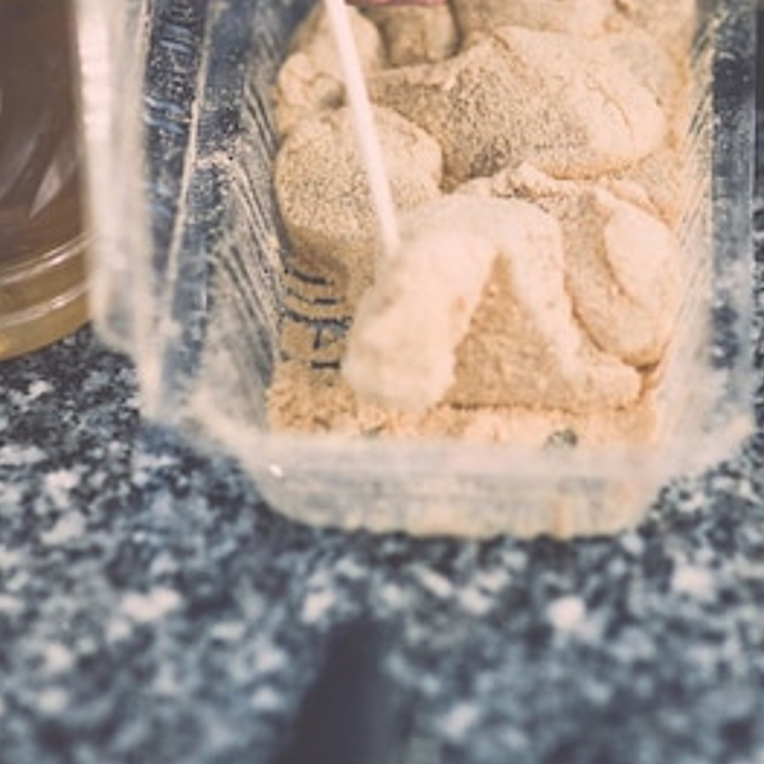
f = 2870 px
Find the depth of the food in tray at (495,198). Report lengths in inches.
The food in tray at (495,198) is at a depth of 21.3 inches.
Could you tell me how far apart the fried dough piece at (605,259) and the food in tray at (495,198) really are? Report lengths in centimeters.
The direct distance between the fried dough piece at (605,259) and the food in tray at (495,198) works out to 2.5 centimeters.
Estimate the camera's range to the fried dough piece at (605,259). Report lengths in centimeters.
In this image, the depth of the fried dough piece at (605,259) is roughly 53.3 centimeters.
